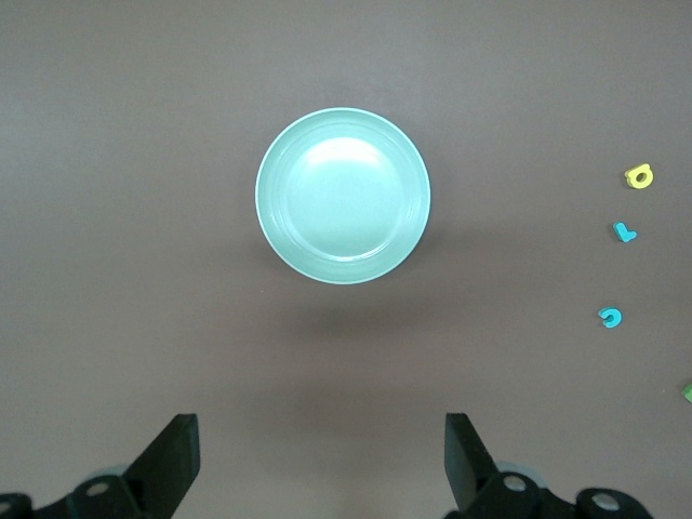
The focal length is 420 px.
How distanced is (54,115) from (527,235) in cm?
57.6

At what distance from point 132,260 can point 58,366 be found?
0.633ft

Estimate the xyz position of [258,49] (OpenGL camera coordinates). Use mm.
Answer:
(-100, 239, -462)

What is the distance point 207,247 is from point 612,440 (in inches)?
23.23

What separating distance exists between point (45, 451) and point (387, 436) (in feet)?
1.613

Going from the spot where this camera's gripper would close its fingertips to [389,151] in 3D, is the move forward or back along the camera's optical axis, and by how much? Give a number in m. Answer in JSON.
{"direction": "forward", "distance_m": 0.307}

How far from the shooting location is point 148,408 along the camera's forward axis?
22.64 inches

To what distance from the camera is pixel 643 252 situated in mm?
496

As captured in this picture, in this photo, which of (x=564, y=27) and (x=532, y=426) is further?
(x=532, y=426)

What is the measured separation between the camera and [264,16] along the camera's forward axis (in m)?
0.454

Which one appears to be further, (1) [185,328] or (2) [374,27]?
(1) [185,328]

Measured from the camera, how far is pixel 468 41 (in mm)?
451

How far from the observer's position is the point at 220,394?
564 millimetres

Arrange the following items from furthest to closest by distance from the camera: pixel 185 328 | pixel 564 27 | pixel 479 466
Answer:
pixel 185 328, pixel 564 27, pixel 479 466

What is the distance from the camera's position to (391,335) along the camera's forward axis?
534mm

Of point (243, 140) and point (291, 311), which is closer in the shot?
point (243, 140)

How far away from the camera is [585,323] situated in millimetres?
520

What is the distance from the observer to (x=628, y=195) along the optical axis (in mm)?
481

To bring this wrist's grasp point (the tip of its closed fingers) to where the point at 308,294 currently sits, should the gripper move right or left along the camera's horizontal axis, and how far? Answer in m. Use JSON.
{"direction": "left", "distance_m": 0.041}

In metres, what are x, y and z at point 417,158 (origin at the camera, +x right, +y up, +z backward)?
(0.075, 0.116, -0.458)

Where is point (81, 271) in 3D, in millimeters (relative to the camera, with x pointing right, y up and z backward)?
(-343, -10, -533)

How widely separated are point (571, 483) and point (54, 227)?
0.765 metres

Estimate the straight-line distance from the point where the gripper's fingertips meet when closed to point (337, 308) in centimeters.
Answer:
36.5

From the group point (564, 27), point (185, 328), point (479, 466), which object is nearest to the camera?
point (479, 466)

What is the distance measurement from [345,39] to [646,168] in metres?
0.366

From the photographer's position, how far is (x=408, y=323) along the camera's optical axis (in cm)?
52.9

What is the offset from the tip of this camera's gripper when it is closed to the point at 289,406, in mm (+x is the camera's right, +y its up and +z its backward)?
(-71, -129, -400)
